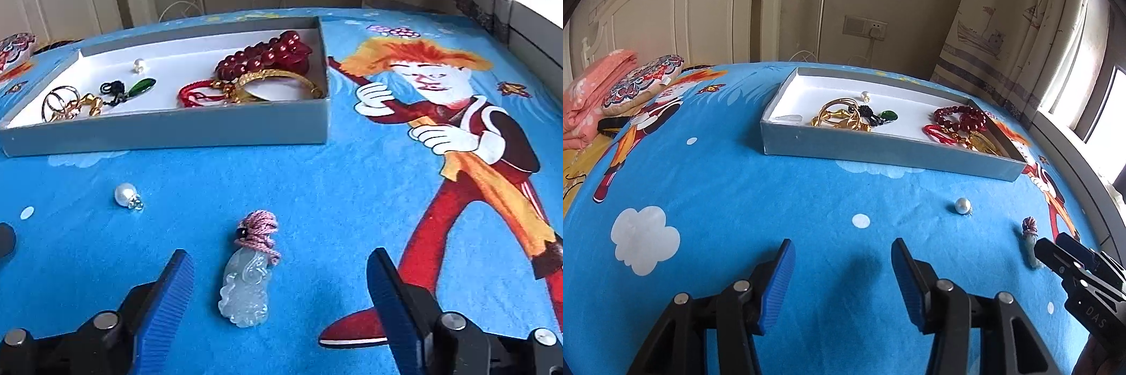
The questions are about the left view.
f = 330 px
- width of the pale jade pendant at 245,292 (millimetres): 20
- the pale jade pendant at 245,292 depth (from camera) (millimetres): 131
- the grey box at 171,131 depth from viewpoint (millimetres): 206
